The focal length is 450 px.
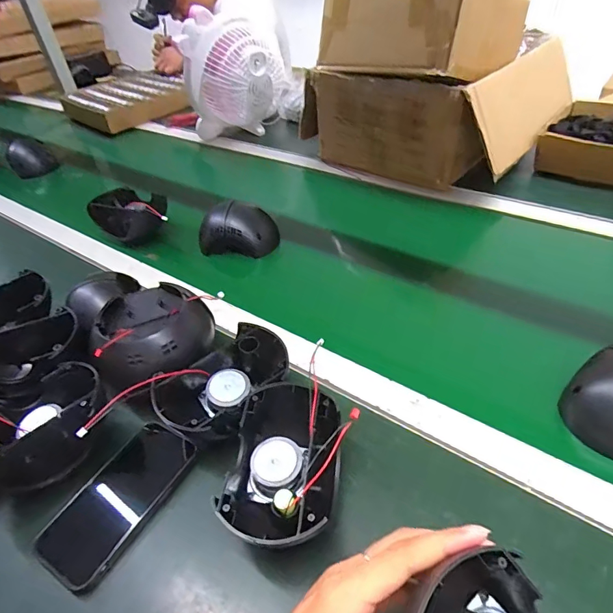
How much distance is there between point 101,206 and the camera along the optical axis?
0.753 m

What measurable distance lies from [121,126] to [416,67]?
32.78 inches

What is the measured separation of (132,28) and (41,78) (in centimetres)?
79.9

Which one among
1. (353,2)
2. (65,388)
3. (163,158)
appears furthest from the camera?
(163,158)

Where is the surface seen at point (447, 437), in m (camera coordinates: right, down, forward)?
(0.136, 0.126, 0.430)

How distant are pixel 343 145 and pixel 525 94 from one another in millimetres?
337

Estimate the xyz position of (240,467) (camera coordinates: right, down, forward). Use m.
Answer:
(-0.057, 0.141, 0.387)

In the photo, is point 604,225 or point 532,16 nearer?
point 604,225

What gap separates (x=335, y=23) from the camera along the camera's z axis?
2.570 ft

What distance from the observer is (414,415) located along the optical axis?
1.459 feet

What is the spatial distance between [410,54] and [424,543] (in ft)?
2.323

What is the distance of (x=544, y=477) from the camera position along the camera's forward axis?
15.77 inches

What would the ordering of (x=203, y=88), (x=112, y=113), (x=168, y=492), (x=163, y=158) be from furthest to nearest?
1. (x=163, y=158)
2. (x=112, y=113)
3. (x=203, y=88)
4. (x=168, y=492)

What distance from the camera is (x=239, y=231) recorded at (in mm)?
676

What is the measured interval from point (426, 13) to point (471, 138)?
20.2cm

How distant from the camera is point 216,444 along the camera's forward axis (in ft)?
1.393

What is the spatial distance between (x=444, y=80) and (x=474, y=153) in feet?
0.467

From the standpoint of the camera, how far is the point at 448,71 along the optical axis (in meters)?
0.676

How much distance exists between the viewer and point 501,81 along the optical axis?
74.8 cm

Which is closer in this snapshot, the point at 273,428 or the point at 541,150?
the point at 273,428

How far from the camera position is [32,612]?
38.5 centimetres

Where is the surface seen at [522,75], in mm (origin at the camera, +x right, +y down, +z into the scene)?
(378, -406, 785)
